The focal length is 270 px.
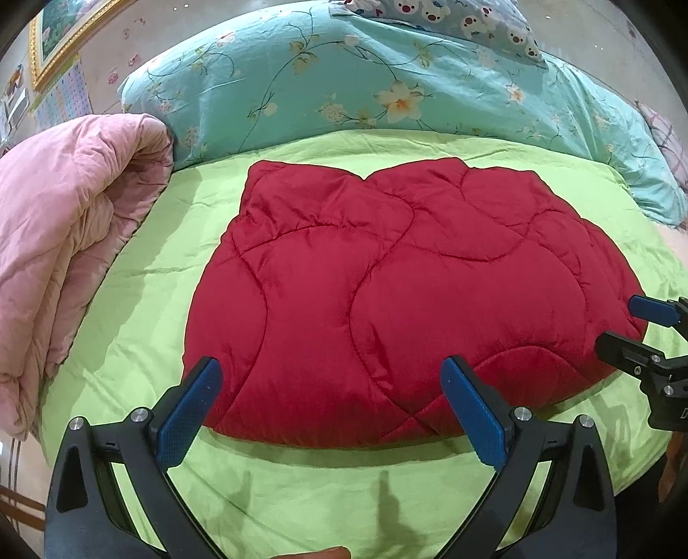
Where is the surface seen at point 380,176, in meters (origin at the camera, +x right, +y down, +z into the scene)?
(0.061, -0.128, 0.308)

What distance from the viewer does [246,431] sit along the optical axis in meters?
0.159

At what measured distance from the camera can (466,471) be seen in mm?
148

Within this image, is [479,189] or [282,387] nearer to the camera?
[282,387]

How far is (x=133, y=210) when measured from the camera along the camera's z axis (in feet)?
1.507

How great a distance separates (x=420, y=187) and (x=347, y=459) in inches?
10.68

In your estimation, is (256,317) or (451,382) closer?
(451,382)

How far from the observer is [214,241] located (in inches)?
15.40

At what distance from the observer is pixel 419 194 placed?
257 mm

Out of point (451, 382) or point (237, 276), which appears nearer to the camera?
point (451, 382)

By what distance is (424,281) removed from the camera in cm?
17.1

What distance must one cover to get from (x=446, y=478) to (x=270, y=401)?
0.492ft

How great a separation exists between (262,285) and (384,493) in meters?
0.188

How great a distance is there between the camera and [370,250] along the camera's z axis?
0.201 meters

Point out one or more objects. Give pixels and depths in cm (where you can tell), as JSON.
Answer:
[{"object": "turquoise floral duvet", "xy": [366, 81], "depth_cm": 43.2}, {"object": "red quilted garment", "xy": [409, 301], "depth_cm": 16.4}, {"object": "bear-print pillow", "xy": [452, 21]}, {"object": "rolled pink quilt", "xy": [64, 249]}, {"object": "lime-green bed cover", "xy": [310, 494], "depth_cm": 15.7}]

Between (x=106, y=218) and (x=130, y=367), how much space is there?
0.316 meters

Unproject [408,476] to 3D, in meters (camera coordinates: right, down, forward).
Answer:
(0.060, 0.152, 0.158)

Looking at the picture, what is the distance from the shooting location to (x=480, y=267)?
171mm
